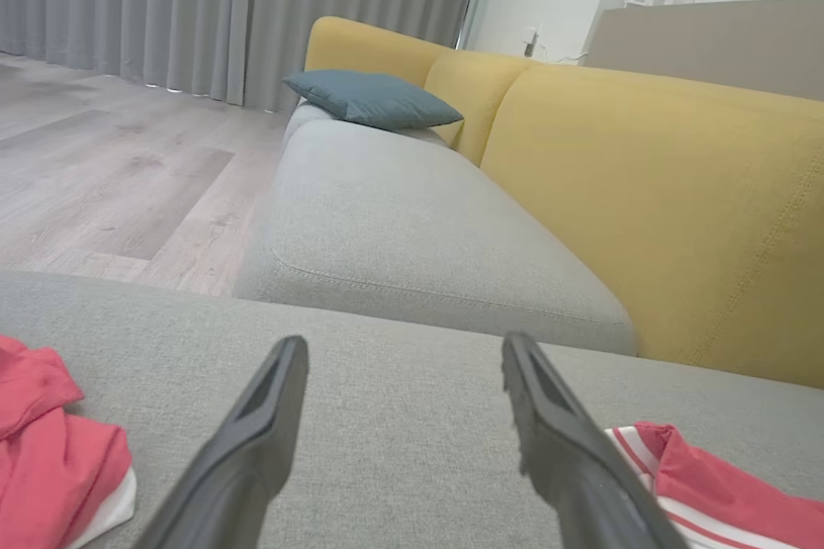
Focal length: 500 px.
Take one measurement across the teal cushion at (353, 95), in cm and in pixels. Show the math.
Real size ~ 63.1 cm
Opposite edges: (287, 84), (461, 115)
Size in pixels = sqrt((461 - 287)**2 + (115 - 84)**2) = 177 px
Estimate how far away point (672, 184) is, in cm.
74.9
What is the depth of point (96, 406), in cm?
26.9
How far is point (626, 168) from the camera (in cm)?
87.0
